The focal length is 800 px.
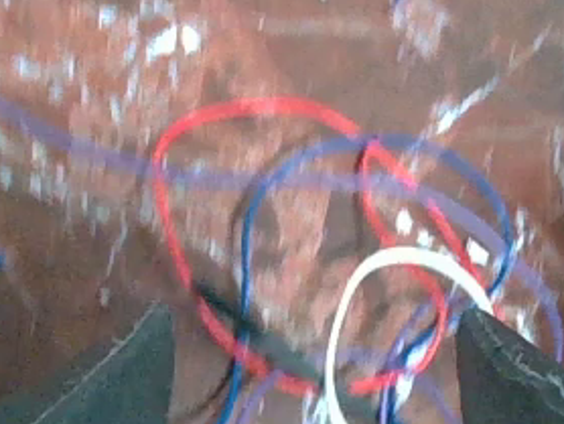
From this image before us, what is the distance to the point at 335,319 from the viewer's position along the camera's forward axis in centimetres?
23.4

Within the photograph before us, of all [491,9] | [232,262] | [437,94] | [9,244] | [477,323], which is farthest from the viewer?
[491,9]

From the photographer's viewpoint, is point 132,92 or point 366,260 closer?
point 132,92

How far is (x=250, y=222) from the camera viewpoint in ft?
0.754

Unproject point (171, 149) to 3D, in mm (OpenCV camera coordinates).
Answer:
(-31, -17, 224)

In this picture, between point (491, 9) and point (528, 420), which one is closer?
point (528, 420)

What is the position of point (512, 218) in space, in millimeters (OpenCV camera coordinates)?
(83, 2, 284)

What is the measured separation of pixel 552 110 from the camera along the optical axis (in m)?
0.313

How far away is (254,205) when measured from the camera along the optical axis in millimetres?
232

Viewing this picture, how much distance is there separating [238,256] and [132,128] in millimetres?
46

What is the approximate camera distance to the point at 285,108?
0.813 ft

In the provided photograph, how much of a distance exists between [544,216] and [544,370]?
0.641 ft

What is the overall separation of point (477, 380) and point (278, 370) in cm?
9.9

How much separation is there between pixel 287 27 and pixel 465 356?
15.0cm

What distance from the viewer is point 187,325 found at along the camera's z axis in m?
0.211

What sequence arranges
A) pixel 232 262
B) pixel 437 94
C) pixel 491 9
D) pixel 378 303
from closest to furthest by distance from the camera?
pixel 232 262 → pixel 378 303 → pixel 437 94 → pixel 491 9

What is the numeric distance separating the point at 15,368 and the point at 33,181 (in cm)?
4.7

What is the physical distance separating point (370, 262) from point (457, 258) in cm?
3.6

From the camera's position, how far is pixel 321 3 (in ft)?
0.880

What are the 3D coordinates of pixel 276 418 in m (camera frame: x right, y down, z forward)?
(-0.001, 0.056, 0.215)

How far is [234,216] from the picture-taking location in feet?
0.747

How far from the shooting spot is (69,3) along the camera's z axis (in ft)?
0.729
